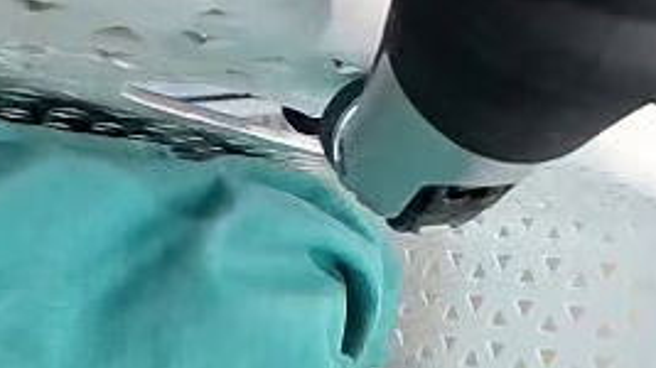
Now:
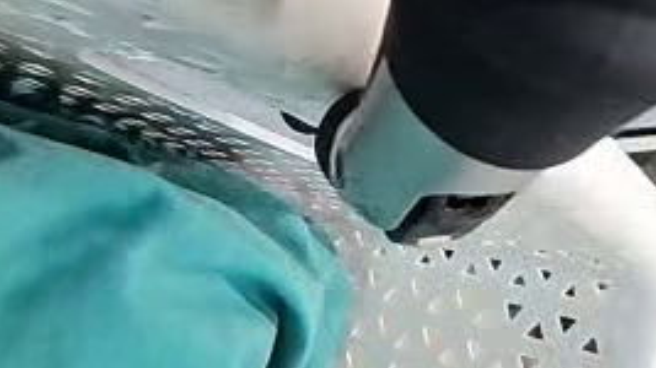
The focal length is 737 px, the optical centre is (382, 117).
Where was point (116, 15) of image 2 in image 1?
moved
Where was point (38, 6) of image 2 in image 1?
moved
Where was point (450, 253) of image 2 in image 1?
out of view
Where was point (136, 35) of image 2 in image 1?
moved
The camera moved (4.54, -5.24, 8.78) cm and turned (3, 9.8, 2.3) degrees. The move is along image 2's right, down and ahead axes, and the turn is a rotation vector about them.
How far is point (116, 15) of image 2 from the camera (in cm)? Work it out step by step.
Same point in image 1: it moved, so can't triangulate
Depth ≈ 9.7 cm
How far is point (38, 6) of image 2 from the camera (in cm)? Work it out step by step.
Same point in image 1: it moved, so can't triangulate
Depth ≈ 10.1 cm
